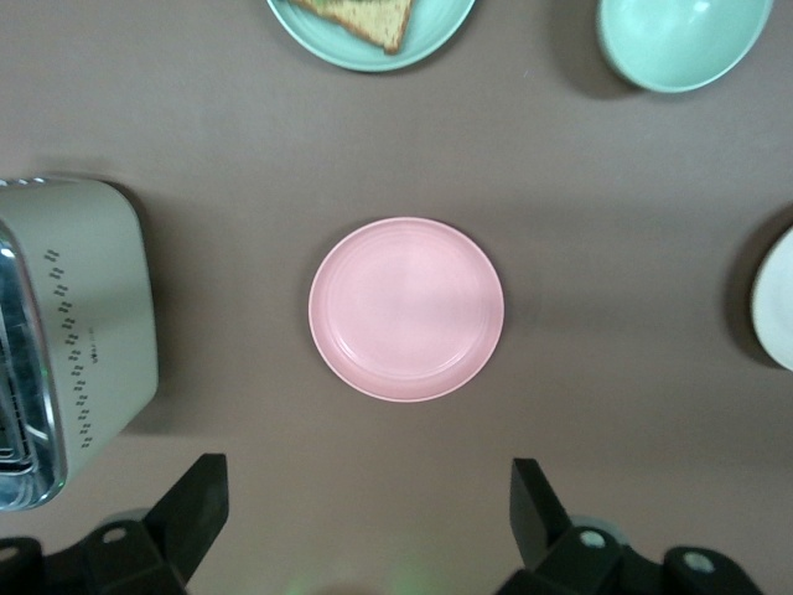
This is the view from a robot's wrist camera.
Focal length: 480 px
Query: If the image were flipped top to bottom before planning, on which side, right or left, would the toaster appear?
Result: Left
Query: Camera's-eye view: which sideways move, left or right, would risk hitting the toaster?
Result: Left
